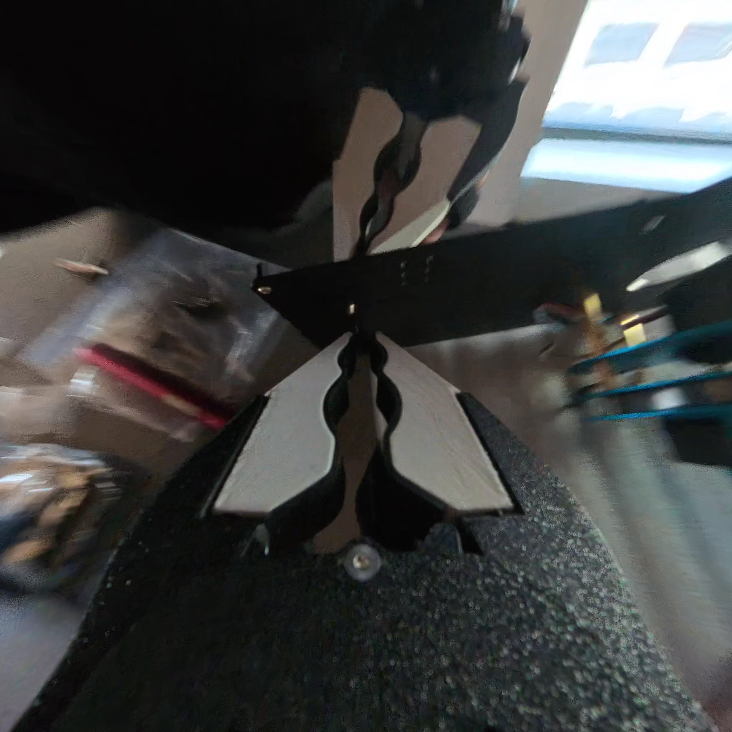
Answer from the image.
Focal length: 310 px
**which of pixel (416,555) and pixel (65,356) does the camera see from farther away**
pixel (65,356)

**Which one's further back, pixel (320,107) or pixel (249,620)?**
pixel (320,107)

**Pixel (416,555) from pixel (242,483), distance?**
1.6 inches

